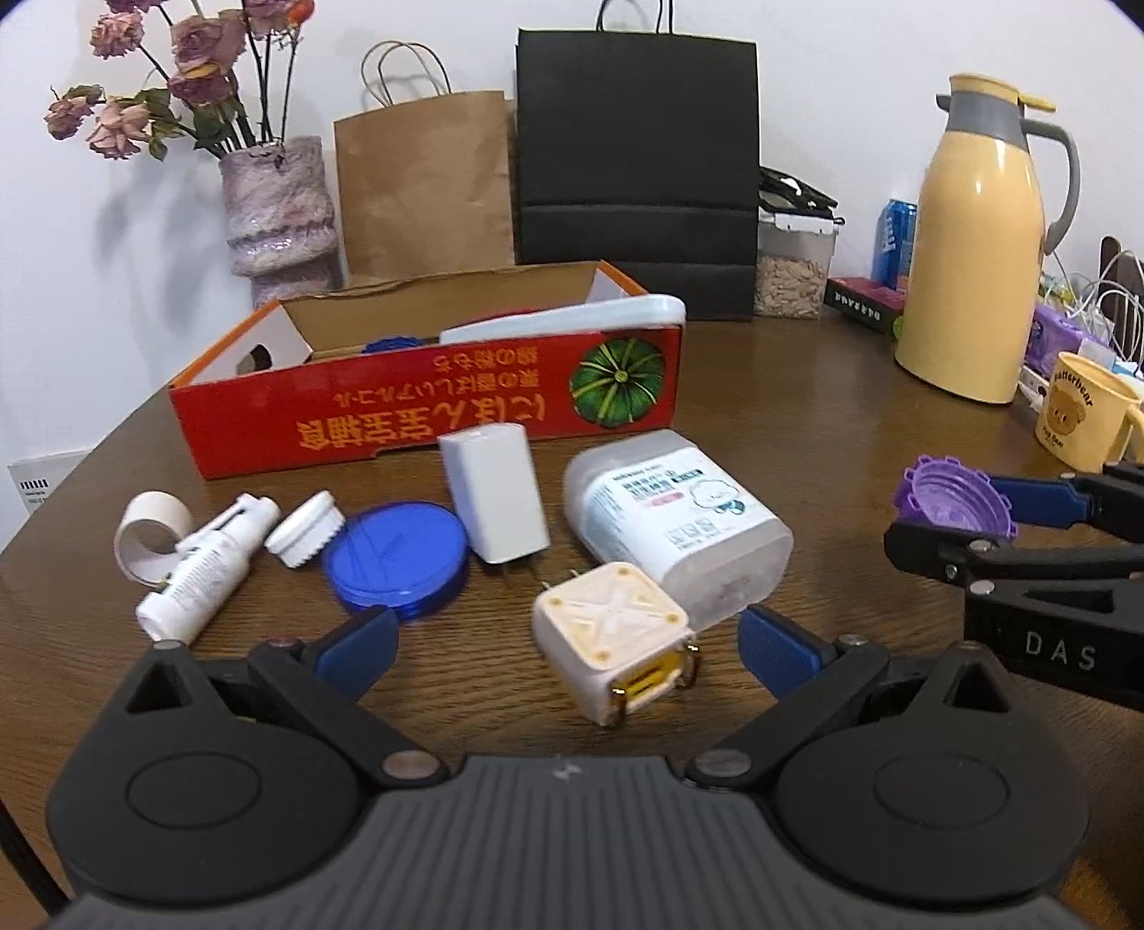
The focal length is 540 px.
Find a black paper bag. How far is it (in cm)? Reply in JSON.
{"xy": [637, 130], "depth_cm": 45.6}
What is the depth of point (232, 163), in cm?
41.3
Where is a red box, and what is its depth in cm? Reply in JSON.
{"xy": [315, 401], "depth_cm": 28.9}
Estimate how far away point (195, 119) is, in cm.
37.8
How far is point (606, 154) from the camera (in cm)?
46.9
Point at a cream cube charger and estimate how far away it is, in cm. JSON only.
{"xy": [617, 641], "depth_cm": 16.1}
